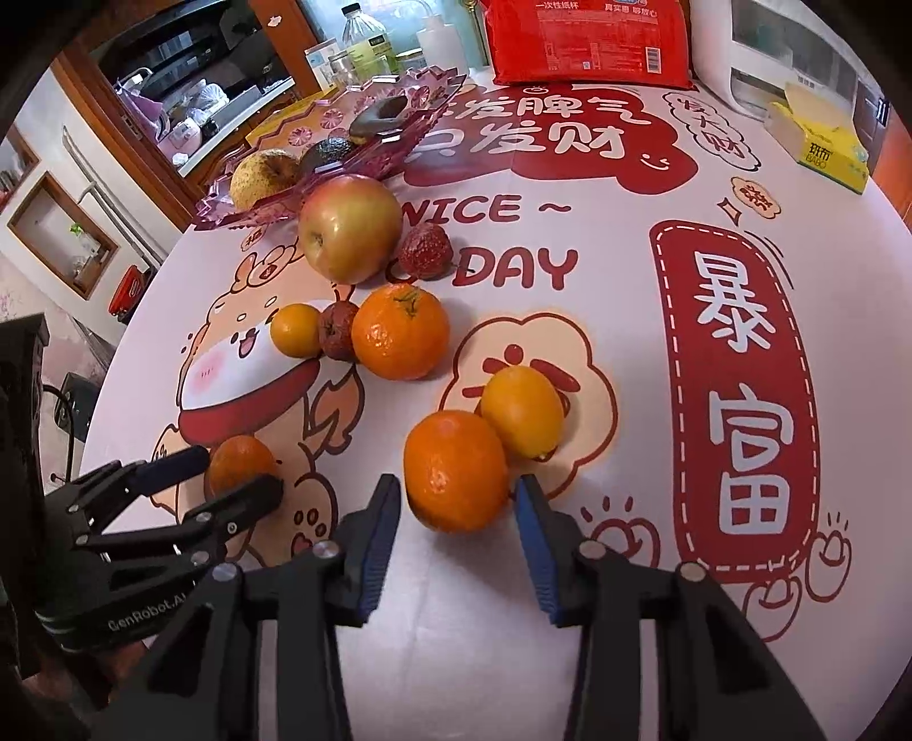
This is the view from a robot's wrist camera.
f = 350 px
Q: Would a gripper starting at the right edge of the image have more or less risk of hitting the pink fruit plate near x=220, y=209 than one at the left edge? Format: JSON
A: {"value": "less"}
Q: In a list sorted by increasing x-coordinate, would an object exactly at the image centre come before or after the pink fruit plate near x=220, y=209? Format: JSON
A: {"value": "after"}
